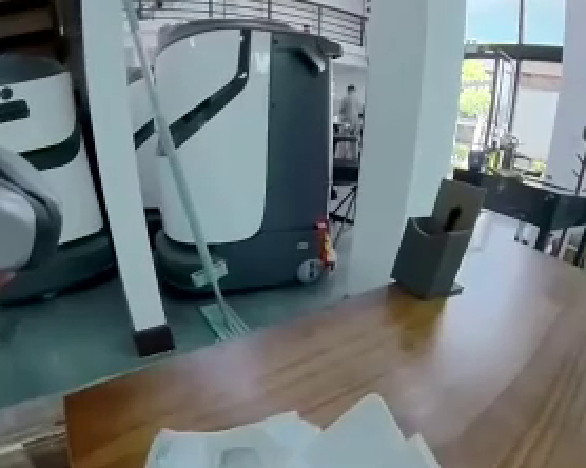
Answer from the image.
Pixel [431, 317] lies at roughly 0.39 m from the camera.
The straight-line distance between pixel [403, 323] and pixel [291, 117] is 1.00 m.
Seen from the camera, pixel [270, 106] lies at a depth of 1.16 m.
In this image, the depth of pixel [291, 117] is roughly 1.20 m.
